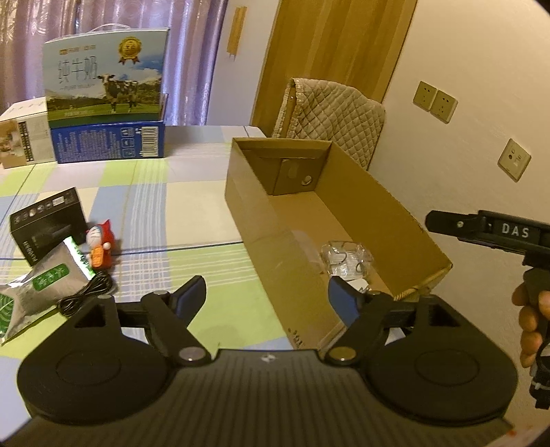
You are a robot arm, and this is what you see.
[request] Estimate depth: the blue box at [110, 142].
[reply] About 476 millimetres
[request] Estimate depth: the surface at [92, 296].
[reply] About 274 millimetres
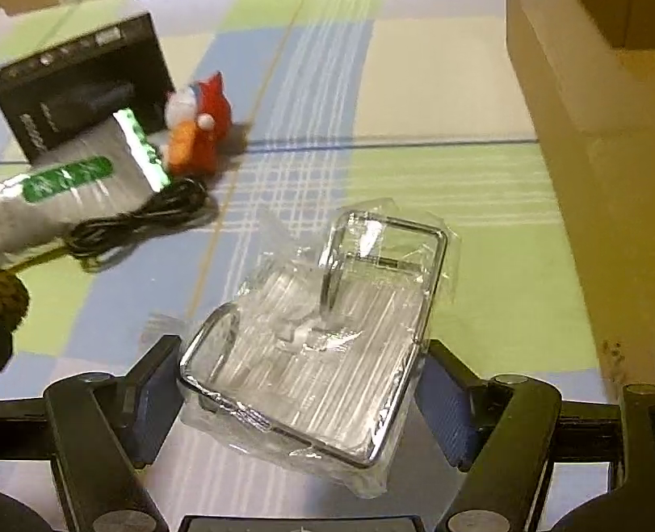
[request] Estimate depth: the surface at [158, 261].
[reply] About 353 millimetres
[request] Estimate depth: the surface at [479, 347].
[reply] About 287 millimetres
